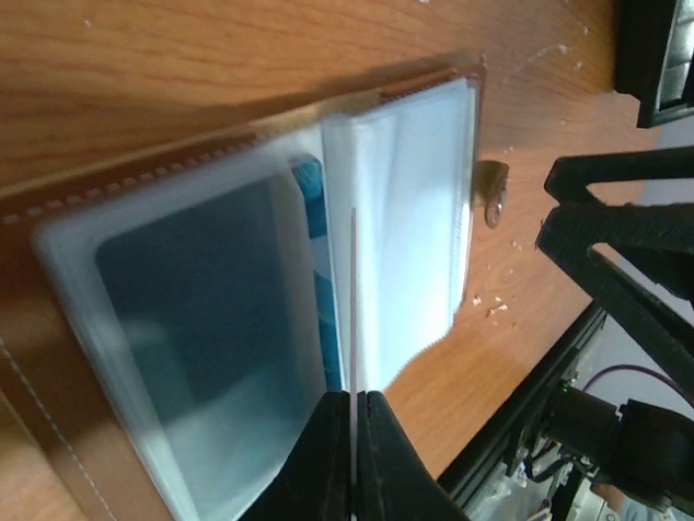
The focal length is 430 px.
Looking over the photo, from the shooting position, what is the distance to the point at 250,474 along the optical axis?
0.117 meters

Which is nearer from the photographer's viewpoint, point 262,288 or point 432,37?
point 262,288

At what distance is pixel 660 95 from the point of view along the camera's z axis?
28.8 cm

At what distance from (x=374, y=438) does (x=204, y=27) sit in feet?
0.266

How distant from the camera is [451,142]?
5.79 inches

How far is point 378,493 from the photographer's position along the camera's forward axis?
57 mm

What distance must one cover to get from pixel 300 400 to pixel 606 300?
3.91 inches

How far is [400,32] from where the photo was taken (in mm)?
123

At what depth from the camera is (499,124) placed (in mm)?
191

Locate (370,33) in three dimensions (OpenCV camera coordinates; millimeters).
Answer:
(6, -61, 115)

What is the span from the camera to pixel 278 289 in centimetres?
10.6

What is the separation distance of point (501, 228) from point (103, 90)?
202mm

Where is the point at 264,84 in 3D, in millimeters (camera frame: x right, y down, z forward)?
(-18, -39, 95)

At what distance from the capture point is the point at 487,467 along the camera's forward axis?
36.9 cm

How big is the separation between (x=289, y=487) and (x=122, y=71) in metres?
0.072

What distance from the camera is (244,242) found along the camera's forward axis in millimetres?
94

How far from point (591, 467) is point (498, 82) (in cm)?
44.0

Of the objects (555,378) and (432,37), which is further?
(555,378)

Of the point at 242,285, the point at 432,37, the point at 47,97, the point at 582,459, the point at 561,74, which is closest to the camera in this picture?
the point at 47,97

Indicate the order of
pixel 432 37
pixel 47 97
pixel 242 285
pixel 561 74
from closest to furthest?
1. pixel 47 97
2. pixel 242 285
3. pixel 432 37
4. pixel 561 74

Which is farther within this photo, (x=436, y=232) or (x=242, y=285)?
(x=436, y=232)

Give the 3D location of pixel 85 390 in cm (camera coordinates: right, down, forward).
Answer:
(-5.1, 2.5, 8.3)

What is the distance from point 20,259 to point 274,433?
0.078 m
